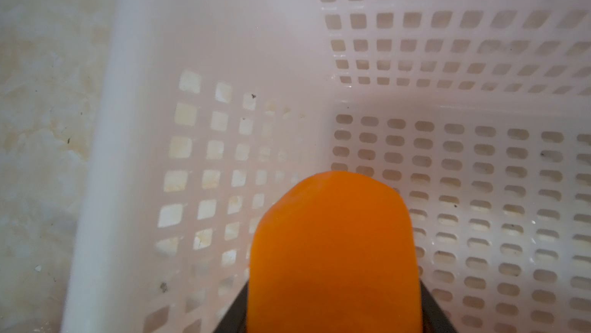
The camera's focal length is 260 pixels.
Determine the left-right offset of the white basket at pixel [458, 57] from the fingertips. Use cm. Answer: right: 5.8 centimetres
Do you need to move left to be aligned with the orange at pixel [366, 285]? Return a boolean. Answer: false
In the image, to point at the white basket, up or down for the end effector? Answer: up
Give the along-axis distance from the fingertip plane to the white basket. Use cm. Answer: 5.4 centimetres
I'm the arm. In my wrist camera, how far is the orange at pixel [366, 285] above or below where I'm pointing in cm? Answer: up: 2.8 centimetres
